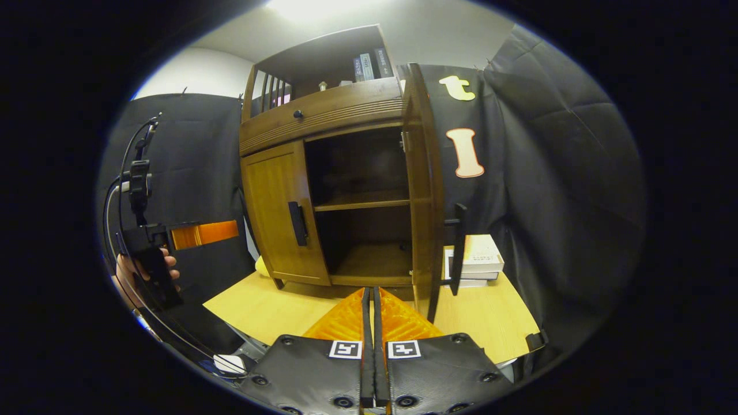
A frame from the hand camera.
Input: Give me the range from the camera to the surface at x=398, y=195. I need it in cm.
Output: 54.1 cm
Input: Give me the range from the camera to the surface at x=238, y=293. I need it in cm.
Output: 59.9 cm
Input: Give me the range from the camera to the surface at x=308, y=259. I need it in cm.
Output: 55.4 cm
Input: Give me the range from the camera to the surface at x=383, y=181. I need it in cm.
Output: 76.7 cm
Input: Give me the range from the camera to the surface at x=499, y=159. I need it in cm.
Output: 81.7 cm
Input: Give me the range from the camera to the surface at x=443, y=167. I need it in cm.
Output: 89.7 cm
